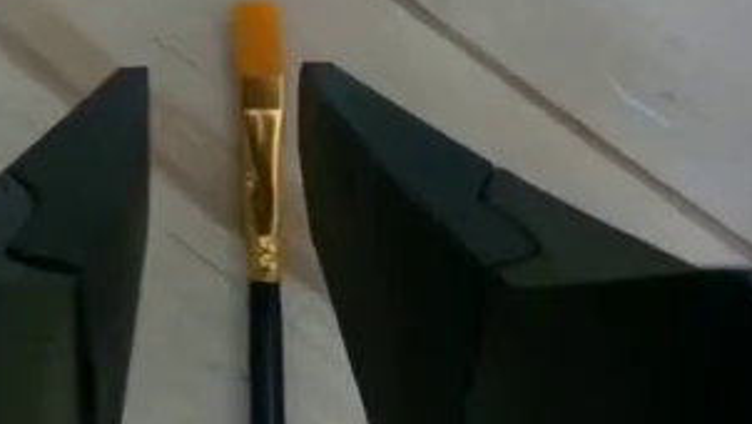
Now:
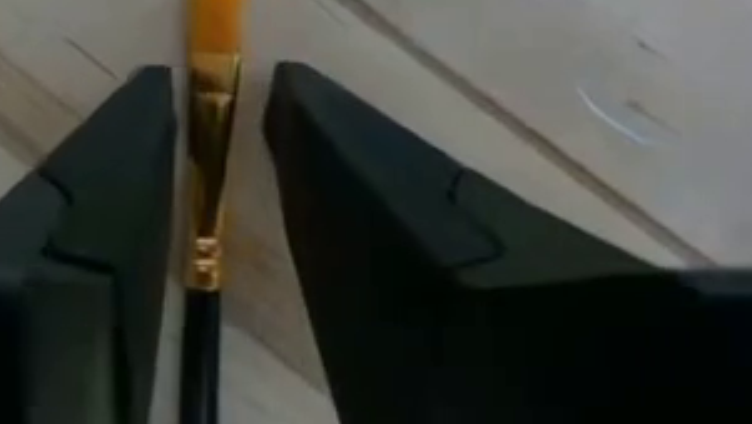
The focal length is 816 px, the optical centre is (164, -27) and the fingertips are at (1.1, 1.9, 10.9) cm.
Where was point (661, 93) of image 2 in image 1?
[688, 83]
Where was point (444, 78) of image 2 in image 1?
[489, 68]
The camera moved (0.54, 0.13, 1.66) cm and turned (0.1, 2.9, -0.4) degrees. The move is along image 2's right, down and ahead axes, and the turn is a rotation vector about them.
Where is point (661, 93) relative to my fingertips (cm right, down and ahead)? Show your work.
Match in image 1: (688, 83)
Lens distortion: small
Corrected for the turn = (688, 83) rotated by (-0.1, -2.9, 0.4) degrees = (631, 85)
Shift in x = 631 - 661 = -30 px
Pixels from centre = 631 - 164 = 467 px
Depth = (focal length × move right - pixels from centre × move ahead) / shift = (816 × 0.54 - 467 × 1.66) / (-30) = (440.64 - 775.22) / (-30) = -334.58 / (-30) = 11.2 cm
Right of the camera = (x - centre x) × depth / focal length = (661 - 164) × 11.2 / 816 = 6.8 cm
Down from the camera = (y - centre y) × depth / focal length = (93 - (-27)) × 11.2 / 816 = 1.6 cm
Offset = (right, down, depth) - fingertips = (6.8, 1.6, 11.2) - (1.1, 1.9, 10.9) = (5.7, -0.3, 0.3) cm
Between the fingers? no
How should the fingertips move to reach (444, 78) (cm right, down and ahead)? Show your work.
Match in image 1: (489, 68)
Lens distortion: small
Corrected for the turn = (489, 68) rotated by (-0.1, -2.9, 0.4) degrees = (441, 70)
Shift in y = 70 - 78 = -8 px, too small to triangulate
Estimated depth ≈ 11.1 cm
Right of the camera = (x - centre x) × depth / focal length = (444 - 164) × 11.1 / 816 = 3.8 cm
Down from the camera = (y - centre y) × depth / focal length = (78 - (-27)) × 11.1 / 816 = 1.4 cm
Offset = (right, down, depth) - fingertips = (3.8, 1.4, 11.1) - (1.1, 1.9, 10.9) = (2.7, -0.5, 0.2) cm
Between the fingers? maybe
